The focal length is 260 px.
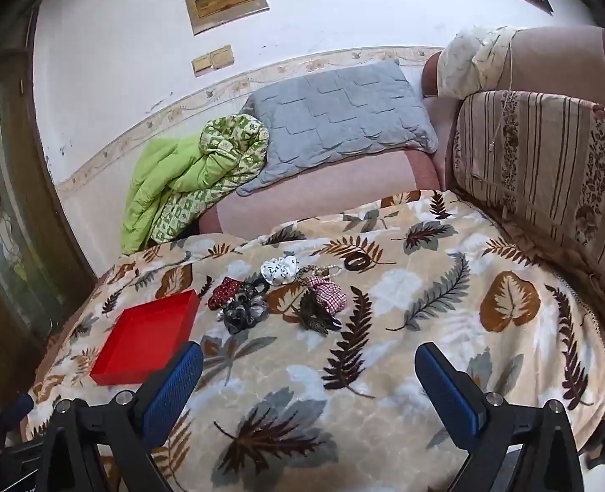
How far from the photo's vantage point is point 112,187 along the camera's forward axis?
982 millimetres

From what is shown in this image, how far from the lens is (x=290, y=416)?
262 mm

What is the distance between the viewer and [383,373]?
0.275 metres

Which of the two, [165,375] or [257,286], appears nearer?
[165,375]

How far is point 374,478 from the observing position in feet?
0.562

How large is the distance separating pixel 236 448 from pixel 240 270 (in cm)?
45.9

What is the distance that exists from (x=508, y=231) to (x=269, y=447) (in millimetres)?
621

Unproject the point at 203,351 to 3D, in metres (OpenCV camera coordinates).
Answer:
(-0.184, 0.191, 0.416)

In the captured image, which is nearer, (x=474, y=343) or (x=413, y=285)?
(x=474, y=343)

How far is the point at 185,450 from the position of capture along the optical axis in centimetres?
22.9

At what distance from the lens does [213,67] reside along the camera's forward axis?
0.812 metres

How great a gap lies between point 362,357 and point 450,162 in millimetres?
701

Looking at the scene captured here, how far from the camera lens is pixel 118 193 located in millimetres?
997

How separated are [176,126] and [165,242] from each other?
494mm

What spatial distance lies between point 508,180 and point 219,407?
2.404 feet

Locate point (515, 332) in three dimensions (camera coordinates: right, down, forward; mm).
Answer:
(288, 108, 240)

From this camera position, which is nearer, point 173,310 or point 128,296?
point 173,310

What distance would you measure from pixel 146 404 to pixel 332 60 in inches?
43.80

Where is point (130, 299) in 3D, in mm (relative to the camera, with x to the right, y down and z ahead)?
(-540, 153, 655)

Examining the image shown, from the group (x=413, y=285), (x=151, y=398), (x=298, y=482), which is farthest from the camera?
(x=413, y=285)

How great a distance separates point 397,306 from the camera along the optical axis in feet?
1.316

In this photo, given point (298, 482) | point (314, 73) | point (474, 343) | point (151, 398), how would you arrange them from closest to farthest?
point (151, 398) → point (298, 482) → point (474, 343) → point (314, 73)

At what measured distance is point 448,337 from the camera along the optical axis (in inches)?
11.90
